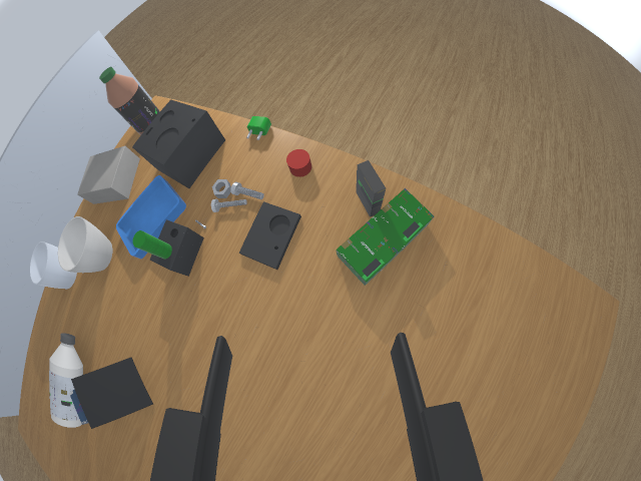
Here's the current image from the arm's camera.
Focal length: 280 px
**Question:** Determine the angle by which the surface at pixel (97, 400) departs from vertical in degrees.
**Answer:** ~49 deg

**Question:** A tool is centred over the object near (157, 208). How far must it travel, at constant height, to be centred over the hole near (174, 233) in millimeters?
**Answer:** ~100 mm

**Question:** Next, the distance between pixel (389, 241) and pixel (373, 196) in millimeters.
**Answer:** ~56 mm

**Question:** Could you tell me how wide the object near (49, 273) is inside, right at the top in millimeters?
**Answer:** ~78 mm

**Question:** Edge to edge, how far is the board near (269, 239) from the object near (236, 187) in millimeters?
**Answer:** ~5 mm

